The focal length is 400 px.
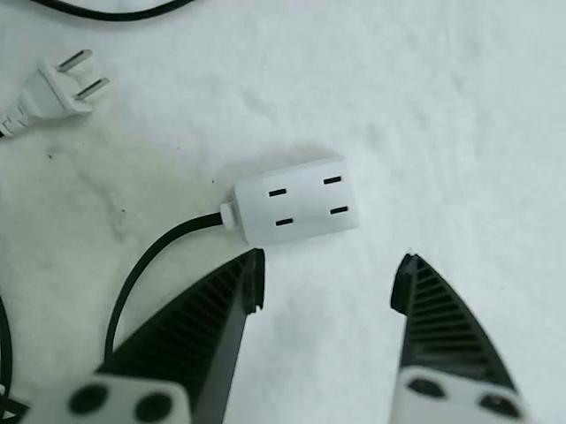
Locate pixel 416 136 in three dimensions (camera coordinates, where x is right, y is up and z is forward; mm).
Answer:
(54, 32, 171)

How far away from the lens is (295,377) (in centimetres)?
18.6

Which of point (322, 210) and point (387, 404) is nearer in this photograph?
point (322, 210)

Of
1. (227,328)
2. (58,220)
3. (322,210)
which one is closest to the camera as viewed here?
(227,328)

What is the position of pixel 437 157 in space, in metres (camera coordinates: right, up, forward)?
(0.063, 0.024, 0.172)

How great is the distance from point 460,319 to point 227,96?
12.5 centimetres

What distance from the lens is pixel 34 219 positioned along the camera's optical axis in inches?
7.05

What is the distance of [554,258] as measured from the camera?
0.577 feet

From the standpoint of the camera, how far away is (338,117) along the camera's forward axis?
0.558ft

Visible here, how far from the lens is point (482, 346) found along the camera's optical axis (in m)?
0.089

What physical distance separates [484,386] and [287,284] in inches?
4.34

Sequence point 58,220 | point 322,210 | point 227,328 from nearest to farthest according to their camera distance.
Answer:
point 227,328 < point 322,210 < point 58,220

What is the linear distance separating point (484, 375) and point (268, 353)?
4.70 inches

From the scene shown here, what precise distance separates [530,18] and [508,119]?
0.041m

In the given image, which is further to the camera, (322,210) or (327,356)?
(327,356)

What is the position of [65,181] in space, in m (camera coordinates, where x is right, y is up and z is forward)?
(-0.100, 0.014, 0.176)

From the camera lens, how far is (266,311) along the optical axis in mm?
182

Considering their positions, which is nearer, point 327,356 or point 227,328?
point 227,328

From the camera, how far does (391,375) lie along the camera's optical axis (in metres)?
0.185

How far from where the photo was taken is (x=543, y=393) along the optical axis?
18.4 cm

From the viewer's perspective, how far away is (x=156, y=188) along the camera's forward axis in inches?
6.93

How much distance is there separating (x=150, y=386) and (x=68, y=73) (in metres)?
0.145

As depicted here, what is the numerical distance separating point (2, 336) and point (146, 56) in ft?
0.468
